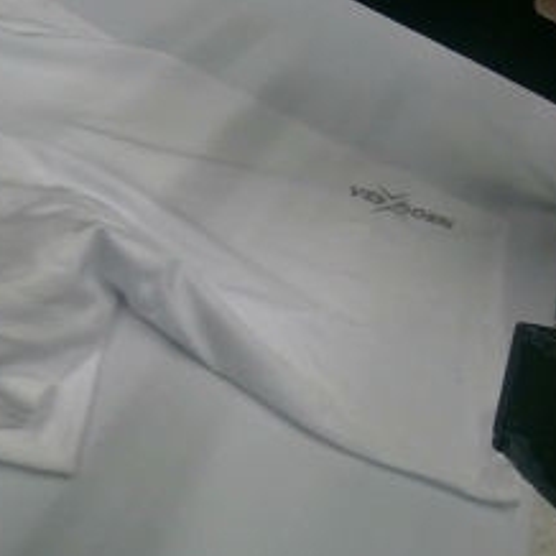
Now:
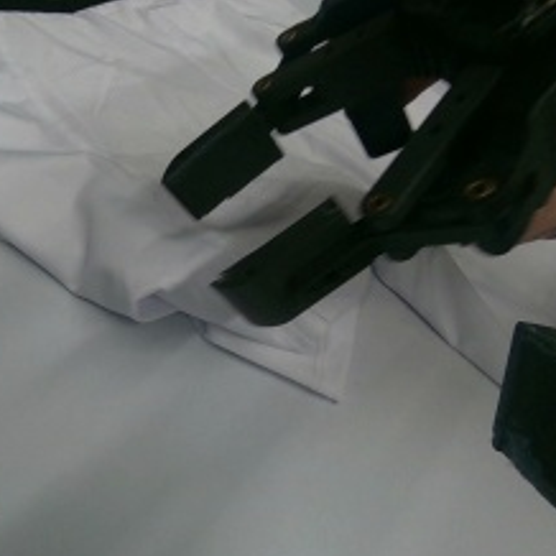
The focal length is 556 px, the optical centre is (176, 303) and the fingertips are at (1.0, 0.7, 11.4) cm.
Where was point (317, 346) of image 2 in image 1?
[39, 415]
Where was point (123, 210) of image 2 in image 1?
out of view
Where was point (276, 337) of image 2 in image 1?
out of view
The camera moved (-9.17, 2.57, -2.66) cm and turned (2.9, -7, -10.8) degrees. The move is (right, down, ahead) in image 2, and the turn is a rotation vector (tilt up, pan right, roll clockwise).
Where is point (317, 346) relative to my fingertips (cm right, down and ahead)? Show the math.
Same point in image 1: (39, 415)
Lens distortion: small
With the camera's turn undone = (39, 415) rotated by (-2.9, 7, 10.8) degrees = (87, 420)
Disparity in x = 87 - 317 = -230 px
Pixels from centre = 87 - 176 = -89 px
Depth = (focal length * move right - pixels from centre * move ahead) / disparity = (556 * (-9.17) - (-89) * (-2.66)) / (-230) = (-5098.52 - 236.74) / (-230) = -5335.26 / (-230) = 23.2 cm
Right of the camera = (x - centre x) * depth / focal length = (317 - 176) * 23.2 / 556 = 5.9 cm
Down from the camera = (y - centre y) * depth / focal length = (346 - 303) * 23.2 / 556 = 1.8 cm
From the fingertips = (right, down, depth) - fingertips = (5.9, 1.8, 23.2) - (1.0, 0.7, 11.4) = (4.9, 1.1, 11.8) cm
Between the fingers? no
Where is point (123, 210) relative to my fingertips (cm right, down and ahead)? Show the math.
Same point in image 1: out of view, so can't triangulate
Depth ~ 23.0 cm
Right of the camera = (x - centre x) * depth / focal length = (123 - 176) * 23.0 / 556 = -2.2 cm
Down from the camera = (y - centre y) * depth / focal length = (210 - 303) * 23.0 / 556 = -3.8 cm
From the fingertips = (right, down, depth) - fingertips = (-2.2, -3.8, 23.0) - (1.0, 0.7, 11.4) = (-3.2, -4.5, 11.6) cm
Between the fingers? no
